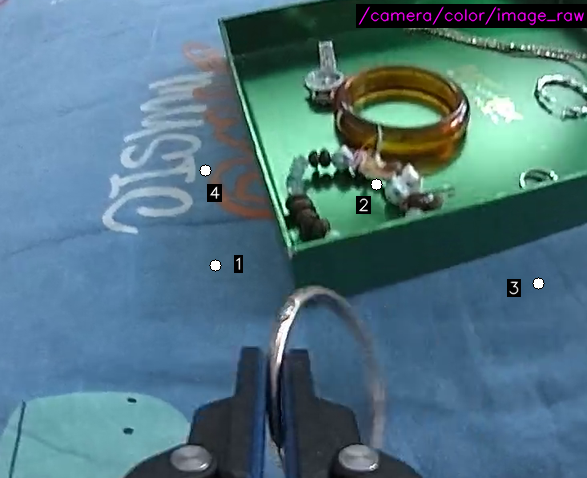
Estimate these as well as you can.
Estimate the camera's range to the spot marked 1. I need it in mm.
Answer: 218 millimetres
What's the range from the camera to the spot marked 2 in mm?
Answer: 235 millimetres
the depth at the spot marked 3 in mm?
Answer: 191 millimetres
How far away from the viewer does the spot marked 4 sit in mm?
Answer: 258 millimetres
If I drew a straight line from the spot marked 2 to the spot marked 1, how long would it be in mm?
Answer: 86 millimetres
